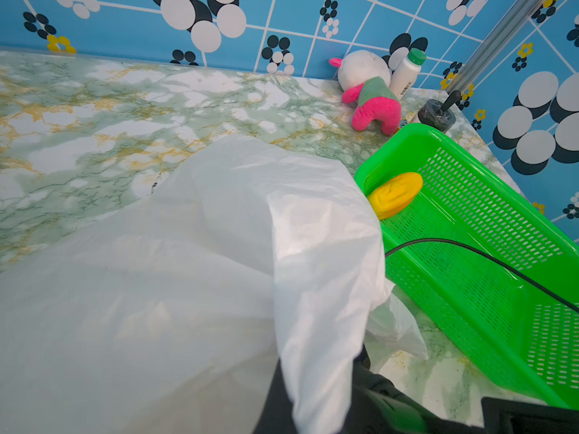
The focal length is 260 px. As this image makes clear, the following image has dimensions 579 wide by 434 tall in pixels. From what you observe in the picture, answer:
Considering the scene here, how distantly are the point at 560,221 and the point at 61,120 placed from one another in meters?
0.981

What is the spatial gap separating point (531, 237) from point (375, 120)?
34.6 cm

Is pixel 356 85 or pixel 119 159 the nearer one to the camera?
pixel 119 159

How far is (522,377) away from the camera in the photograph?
290 millimetres

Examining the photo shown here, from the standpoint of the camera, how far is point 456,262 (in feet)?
1.419

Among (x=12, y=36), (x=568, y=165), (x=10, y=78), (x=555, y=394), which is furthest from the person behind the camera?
(x=568, y=165)

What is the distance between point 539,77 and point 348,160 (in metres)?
0.537

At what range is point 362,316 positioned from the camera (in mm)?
82

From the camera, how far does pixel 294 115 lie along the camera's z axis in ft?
1.605

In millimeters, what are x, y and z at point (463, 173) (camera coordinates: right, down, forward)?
(307, -72, 438)

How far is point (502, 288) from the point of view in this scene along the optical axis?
17.17 inches

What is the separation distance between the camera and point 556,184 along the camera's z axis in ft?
1.877

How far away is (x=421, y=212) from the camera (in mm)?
464

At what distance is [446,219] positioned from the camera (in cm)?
47.5

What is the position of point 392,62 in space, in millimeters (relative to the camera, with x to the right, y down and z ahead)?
(261, -369, 620)

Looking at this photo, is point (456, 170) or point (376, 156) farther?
point (456, 170)

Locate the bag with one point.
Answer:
[232,245]

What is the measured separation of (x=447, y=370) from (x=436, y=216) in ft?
0.781
